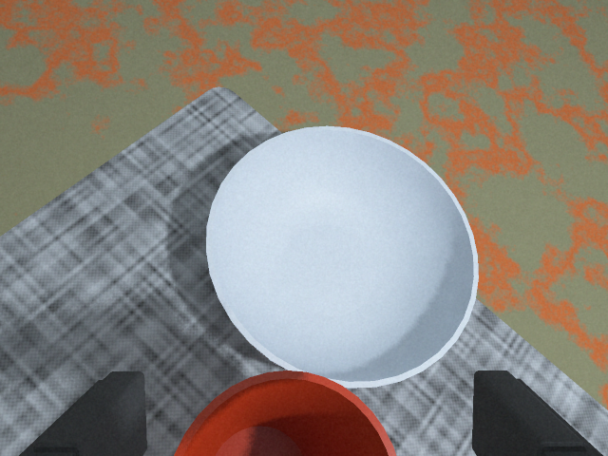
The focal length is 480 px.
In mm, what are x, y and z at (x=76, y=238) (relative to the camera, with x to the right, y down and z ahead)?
(-139, 7, 294)

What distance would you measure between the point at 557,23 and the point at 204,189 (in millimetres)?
390

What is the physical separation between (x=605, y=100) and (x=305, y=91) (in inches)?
11.07

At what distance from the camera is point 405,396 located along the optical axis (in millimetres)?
292

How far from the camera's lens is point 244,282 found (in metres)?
0.287

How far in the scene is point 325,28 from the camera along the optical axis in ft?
1.342

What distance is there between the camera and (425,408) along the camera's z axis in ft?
0.957

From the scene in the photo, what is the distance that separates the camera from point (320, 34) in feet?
1.328

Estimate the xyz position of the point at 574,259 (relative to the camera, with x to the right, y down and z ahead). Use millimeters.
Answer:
(201, 24, 359)

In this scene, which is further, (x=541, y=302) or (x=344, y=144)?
(x=541, y=302)

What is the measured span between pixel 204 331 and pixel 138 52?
0.217 metres

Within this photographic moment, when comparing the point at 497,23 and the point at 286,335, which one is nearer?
the point at 286,335

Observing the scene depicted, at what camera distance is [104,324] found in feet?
0.908

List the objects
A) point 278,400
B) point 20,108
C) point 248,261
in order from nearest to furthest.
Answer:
point 278,400
point 248,261
point 20,108

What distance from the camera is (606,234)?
0.375 m

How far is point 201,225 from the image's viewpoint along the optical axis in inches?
12.33

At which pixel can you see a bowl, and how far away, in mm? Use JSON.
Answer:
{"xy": [342, 256], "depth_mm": 319}

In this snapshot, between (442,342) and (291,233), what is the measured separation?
116 mm
